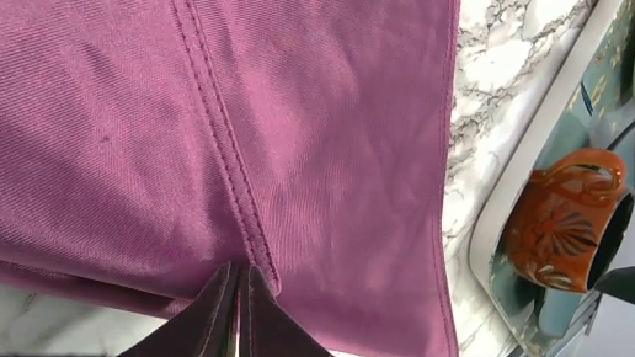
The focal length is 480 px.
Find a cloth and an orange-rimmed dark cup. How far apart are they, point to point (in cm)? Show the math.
Cloth: at (118, 104), depth ≈ 12.3 cm
Orange-rimmed dark cup: at (570, 216), depth ≈ 29.0 cm
Difference across the image ≈ 22.7 cm
Depth difference = 29.0 - 12.3 = 16.7 cm
Total distance = √(difference across the image² + depth difference²) = √(22.7² + 16.7²) = 28.2 cm
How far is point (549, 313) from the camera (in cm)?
42.1
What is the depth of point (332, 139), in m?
0.188
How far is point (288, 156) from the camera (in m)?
0.174
